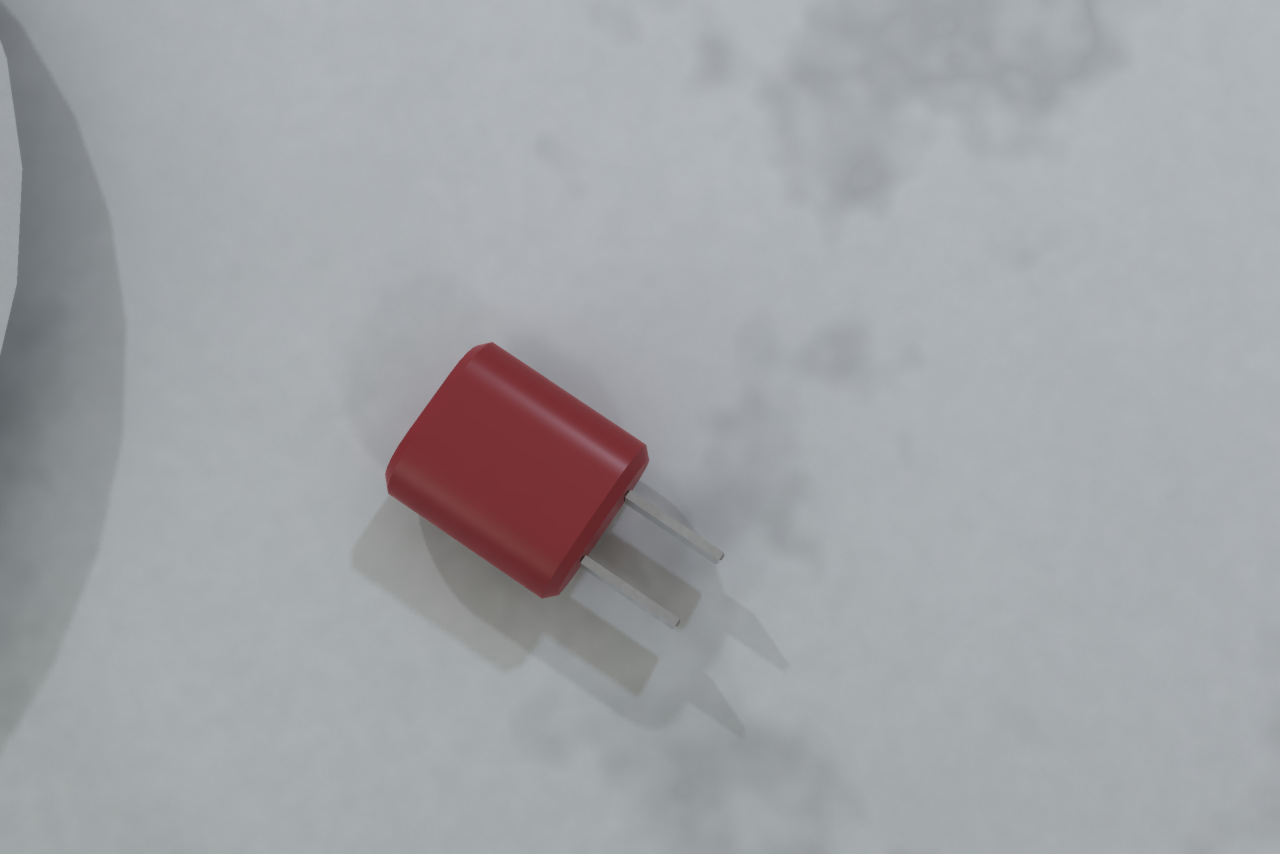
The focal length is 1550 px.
- Camera-to-charger seen at x=526, y=475 range? [cm]
- 24.3 cm
- How far is the charger seen at x=526, y=475 to point x=659, y=241? [cm]
- 5.3 cm
- Range to point x=477, y=463? [cm]
- 24.3 cm
- Could you estimate how far point x=143, y=52 is from the camera? [cm]
- 27.5 cm
